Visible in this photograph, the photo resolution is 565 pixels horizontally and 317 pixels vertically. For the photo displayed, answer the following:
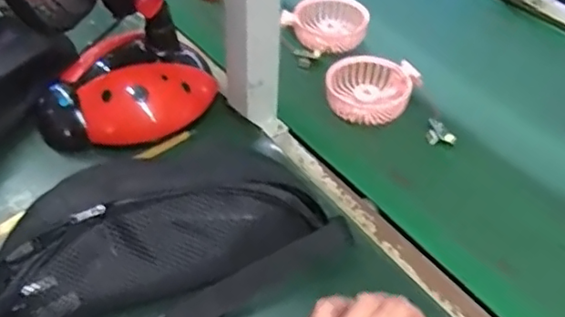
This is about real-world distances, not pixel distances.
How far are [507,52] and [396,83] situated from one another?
0.340 metres

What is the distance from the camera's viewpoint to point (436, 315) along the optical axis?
48.0 cm

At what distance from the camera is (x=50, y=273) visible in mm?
453

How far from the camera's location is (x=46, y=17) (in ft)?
1.652

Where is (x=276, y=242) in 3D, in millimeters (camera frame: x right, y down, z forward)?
(-5, 70, 494)

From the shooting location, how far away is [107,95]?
1.990ft

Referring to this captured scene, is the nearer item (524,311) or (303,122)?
(524,311)

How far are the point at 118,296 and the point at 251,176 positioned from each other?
5.91 inches

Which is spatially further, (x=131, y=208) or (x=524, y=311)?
(x=524, y=311)

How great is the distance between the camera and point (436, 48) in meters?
1.033

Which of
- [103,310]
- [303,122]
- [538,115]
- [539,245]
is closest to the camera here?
[103,310]

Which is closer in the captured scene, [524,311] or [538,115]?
[524,311]

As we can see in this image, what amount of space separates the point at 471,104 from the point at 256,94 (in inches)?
20.05

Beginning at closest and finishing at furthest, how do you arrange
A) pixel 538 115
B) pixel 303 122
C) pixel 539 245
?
pixel 539 245 < pixel 303 122 < pixel 538 115

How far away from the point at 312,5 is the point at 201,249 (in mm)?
392

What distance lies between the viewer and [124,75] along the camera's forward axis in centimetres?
61.2

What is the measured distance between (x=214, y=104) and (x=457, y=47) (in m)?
0.516

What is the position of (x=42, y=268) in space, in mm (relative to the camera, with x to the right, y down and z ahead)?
(-186, 85, 453)

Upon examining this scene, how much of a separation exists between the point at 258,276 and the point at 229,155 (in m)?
0.116

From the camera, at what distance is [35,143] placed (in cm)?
60.3

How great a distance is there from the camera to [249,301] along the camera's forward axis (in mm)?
482

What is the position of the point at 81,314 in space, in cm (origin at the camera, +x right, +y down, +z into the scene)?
(-15.8, 12.2, 45.7)

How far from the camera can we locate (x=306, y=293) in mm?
485
